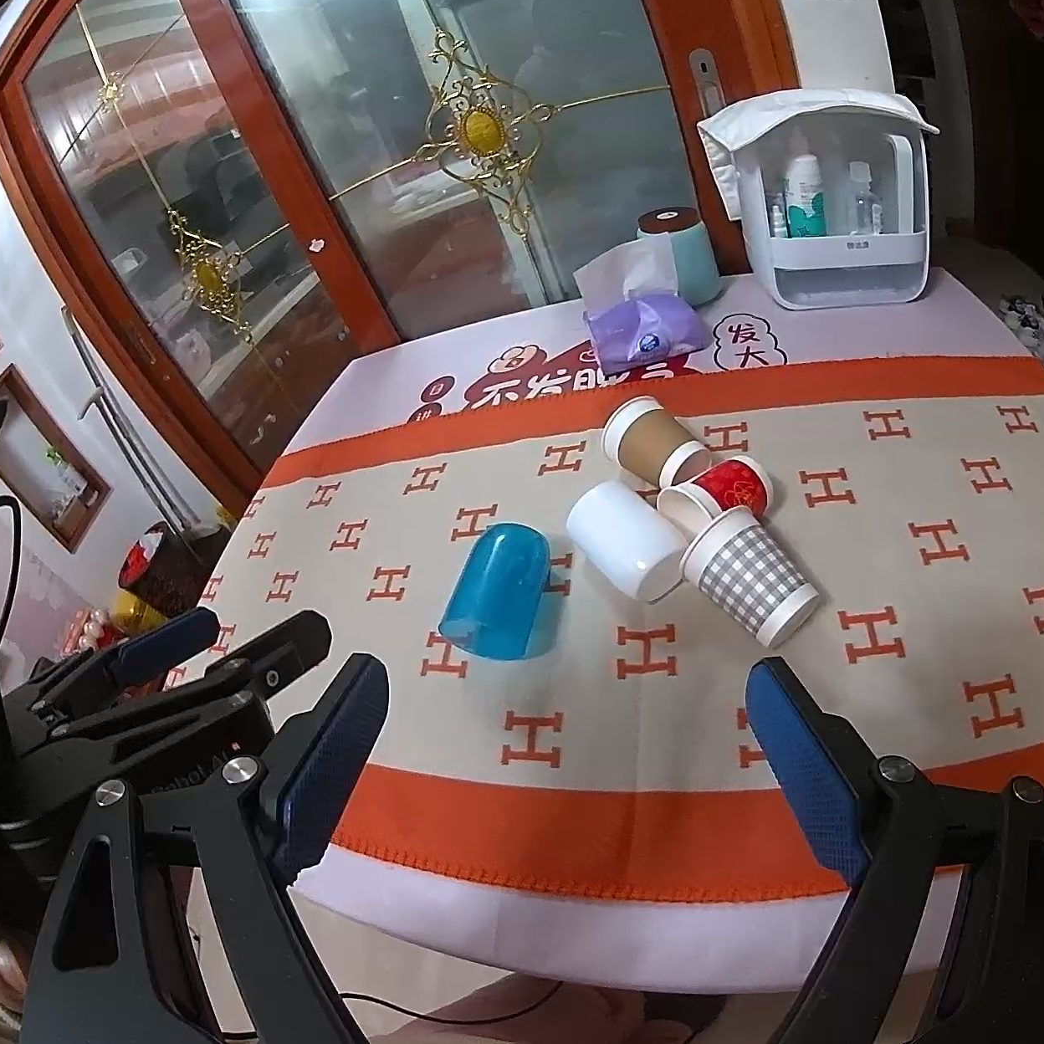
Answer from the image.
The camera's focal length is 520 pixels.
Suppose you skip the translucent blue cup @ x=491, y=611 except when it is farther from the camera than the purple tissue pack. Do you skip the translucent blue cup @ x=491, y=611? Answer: Yes
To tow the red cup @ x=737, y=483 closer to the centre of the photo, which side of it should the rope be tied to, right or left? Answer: Left
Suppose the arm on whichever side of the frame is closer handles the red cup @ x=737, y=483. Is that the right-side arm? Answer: Yes
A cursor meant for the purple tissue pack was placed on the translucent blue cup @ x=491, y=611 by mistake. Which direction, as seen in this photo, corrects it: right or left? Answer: Right
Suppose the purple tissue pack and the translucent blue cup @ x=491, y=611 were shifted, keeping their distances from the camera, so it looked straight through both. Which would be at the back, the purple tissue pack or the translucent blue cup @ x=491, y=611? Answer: The purple tissue pack
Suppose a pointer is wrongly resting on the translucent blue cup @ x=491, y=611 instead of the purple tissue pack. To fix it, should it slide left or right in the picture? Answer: Right
